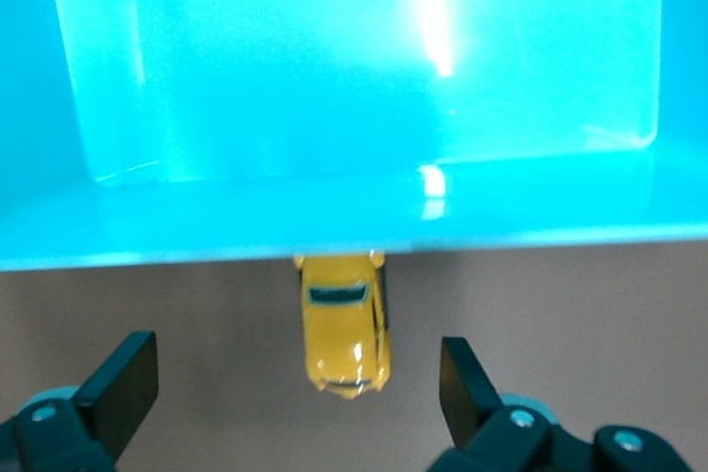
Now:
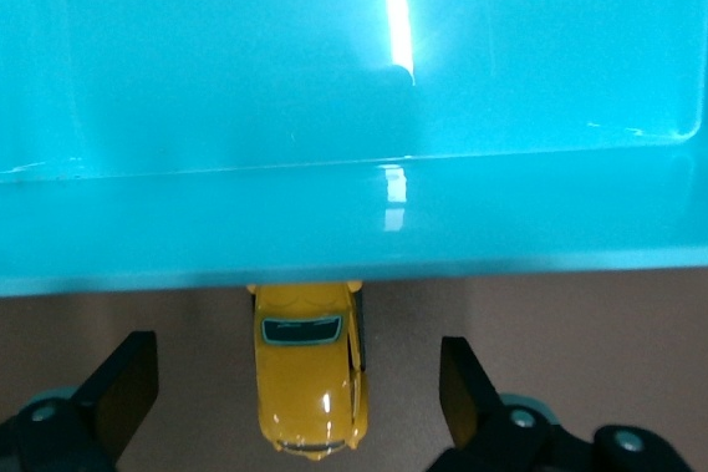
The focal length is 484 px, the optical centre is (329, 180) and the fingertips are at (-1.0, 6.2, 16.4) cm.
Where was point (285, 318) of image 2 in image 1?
[325, 286]
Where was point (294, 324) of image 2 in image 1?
[331, 291]
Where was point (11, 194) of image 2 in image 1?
[123, 195]
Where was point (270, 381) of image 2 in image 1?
[314, 335]
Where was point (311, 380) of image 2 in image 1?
[345, 334]
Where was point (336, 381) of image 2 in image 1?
[364, 335]
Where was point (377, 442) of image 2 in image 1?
[400, 388]
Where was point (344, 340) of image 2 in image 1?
[369, 303]
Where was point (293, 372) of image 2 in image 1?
[331, 328]
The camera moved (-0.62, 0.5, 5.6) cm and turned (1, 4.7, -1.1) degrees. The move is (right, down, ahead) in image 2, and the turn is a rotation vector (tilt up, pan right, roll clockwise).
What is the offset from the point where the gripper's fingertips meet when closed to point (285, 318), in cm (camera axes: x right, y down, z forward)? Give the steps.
In image 1: (325, 286)
Lens distortion: small
Without the rotation = (325, 286) rotated by (-1, -4.7, 1.1) degrees = (283, 295)
Parallax in y = 295 − 318 = -23 px
Pixels from centre = 295 − 180 = 115 px
Depth = (focal length × move down − pixels from centre × move ahead) ÷ parallax = (484 × 0.5 − 115 × 5.6) ÷ (-23) = (242 − 644) ÷ (-23) = -402 ÷ (-23) = 17.5 cm
Right of the camera = (x − centre x) × depth ÷ focal length = (285 − 329) × 17.5 ÷ 484 = -1.6 cm
Down from the camera = (y − centre y) × depth ÷ focal length = (318 − 180) × 17.5 ÷ 484 = 5.0 cm
From the fingertips = (right, down, depth) − fingertips = (-1.6, 5.0, 17.5) − (-1.0, 6.2, 16.4) = (-0.6, -1.2, 1.1) cm
Between the fingers? maybe
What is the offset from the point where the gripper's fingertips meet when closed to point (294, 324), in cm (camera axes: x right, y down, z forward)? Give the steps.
In image 1: (331, 291)
Lens distortion: small
Without the rotation = (331, 291) rotated by (-1, -4.7, 1.1) degrees = (289, 300)
Parallax in y = 300 − 324 = -24 px
Pixels from centre = 300 − 180 = 120 px
Depth = (focal length × move down − pixels from centre × move ahead) ÷ parallax = (484 × 0.5 − 120 × 5.6) ÷ (-24) = (242 − 672) ÷ (-24) = -430 ÷ (-24) = 17.9 cm
Right of the camera = (x − centre x) × depth ÷ focal length = (294 − 329) × 17.9 ÷ 484 = -1.3 cm
Down from the camera = (y − centre y) × depth ÷ focal length = (324 − 180) × 17.9 ÷ 484 = 5.3 cm
From the fingertips = (right, down, depth) − fingertips = (-1.3, 5.3, 17.9) − (-1.0, 6.2, 16.4) = (-0.3, -0.9, 1.5) cm
Between the fingers? no
